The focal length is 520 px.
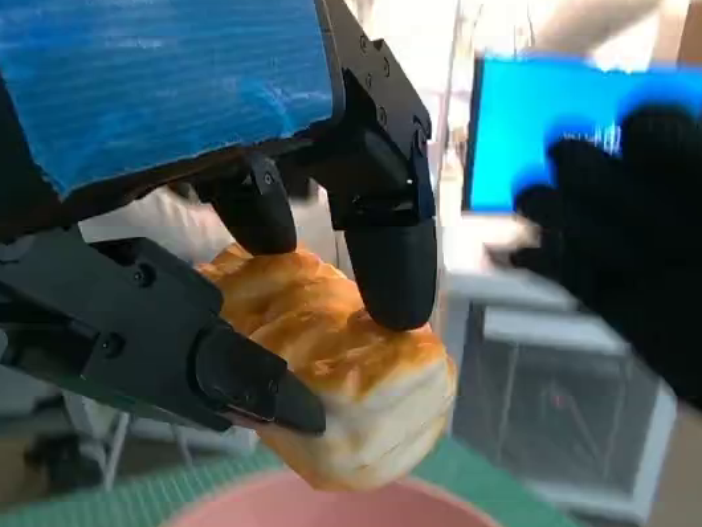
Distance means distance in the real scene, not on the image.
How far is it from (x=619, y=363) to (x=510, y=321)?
1.023 ft

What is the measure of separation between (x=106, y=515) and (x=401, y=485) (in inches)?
9.48

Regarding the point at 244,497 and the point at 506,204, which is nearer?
the point at 244,497

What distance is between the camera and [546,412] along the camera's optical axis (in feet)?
3.728

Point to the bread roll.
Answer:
(347, 362)

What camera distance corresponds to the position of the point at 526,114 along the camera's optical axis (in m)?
0.924

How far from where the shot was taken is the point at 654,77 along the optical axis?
3.133 feet

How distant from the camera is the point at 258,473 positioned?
0.459 metres

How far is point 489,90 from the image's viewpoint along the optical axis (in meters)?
0.902

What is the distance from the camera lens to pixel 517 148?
0.940 meters

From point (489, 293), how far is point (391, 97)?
881 mm

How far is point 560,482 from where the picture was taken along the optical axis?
118.8 cm

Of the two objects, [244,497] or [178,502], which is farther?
[178,502]

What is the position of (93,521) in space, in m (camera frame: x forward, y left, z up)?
(0.381, 0.194, -0.194)

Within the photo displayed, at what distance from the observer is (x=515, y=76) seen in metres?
0.904

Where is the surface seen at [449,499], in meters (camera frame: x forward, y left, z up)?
(0.295, -0.056, -0.136)

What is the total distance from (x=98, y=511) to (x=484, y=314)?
2.528 ft

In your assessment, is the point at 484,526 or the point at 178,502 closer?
the point at 484,526
